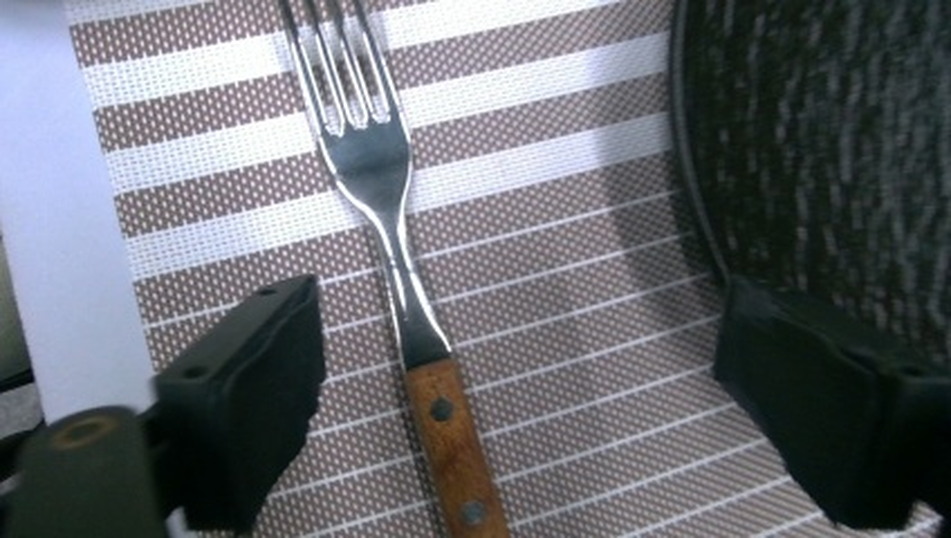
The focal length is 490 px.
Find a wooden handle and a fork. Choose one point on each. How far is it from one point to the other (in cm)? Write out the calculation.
Wooden handle: at (467, 492), depth: about 12.3 cm
Fork: at (362, 140), depth: about 13.0 cm
Difference across the image: about 9.5 cm
Depth difference = 13.0 - 12.3 = 0.7 cm
Total distance = sqrt(difference across the image^2 + depth difference^2) = sqrt(9.5^2 + 0.7^2) = 9.5 cm
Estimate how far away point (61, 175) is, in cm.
12.3
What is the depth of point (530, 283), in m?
0.135
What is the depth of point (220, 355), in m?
0.068
